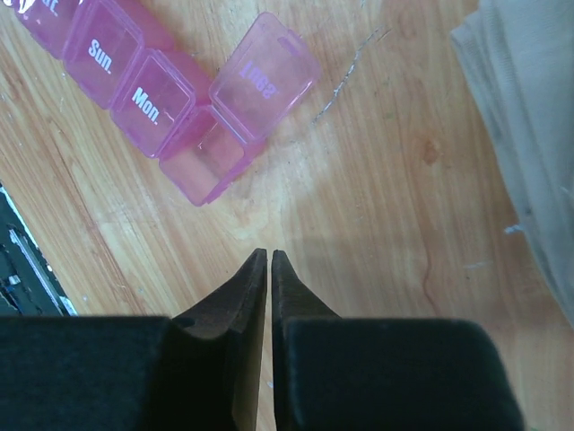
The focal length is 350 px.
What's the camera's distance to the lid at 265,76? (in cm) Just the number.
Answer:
12.0
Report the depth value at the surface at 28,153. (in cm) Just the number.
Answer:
21.0
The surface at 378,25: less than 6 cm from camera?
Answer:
No.
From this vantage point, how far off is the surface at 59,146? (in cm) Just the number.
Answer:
19.9
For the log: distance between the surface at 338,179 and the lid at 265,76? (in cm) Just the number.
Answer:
5.2
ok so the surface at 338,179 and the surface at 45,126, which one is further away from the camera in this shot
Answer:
surface at 45,126
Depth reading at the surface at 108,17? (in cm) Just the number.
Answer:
13.2
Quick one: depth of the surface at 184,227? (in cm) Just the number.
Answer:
18.9
